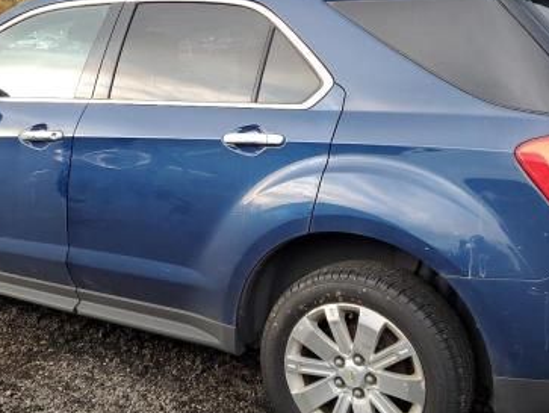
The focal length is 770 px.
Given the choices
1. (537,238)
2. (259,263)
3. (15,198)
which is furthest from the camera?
(15,198)

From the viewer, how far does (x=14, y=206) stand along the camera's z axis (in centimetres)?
345

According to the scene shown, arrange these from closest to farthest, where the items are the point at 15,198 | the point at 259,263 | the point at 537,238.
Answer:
the point at 537,238
the point at 259,263
the point at 15,198

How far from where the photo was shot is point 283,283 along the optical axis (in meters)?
3.00

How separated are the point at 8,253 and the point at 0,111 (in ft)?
2.19

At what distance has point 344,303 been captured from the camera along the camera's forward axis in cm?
269

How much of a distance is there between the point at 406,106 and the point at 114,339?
208 cm

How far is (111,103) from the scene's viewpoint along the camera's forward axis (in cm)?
326

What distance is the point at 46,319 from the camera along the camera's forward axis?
4.15 meters

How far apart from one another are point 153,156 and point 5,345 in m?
1.45

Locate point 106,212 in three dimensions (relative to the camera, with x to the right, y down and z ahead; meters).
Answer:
(-0.70, 0.03, 3.18)

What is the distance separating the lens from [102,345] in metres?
3.85

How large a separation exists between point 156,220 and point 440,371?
124 centimetres

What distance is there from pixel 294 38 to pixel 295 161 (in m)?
0.50

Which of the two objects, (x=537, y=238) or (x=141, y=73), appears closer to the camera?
(x=537, y=238)

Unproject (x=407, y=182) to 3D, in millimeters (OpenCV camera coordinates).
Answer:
(441, -80, 2570)

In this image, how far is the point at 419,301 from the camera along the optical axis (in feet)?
8.47

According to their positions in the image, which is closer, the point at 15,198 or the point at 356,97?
the point at 356,97

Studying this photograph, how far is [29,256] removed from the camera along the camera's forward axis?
346 centimetres

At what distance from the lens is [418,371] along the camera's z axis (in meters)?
2.59

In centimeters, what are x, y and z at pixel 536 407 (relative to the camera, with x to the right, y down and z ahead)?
(86, 66, 254)

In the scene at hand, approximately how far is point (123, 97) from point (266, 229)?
95 centimetres
